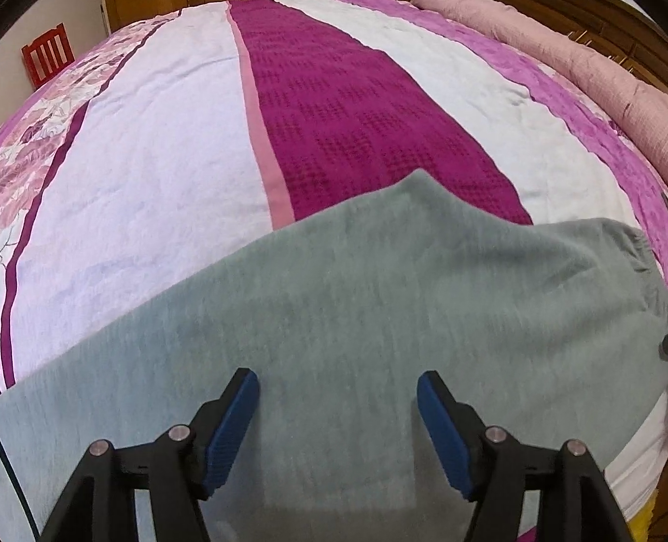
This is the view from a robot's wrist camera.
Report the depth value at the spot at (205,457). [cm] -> 6.1
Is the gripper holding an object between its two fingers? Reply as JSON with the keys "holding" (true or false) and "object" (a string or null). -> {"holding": false, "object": null}
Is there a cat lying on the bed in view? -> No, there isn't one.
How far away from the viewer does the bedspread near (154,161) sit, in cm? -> 17.6
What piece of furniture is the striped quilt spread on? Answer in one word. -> Bed
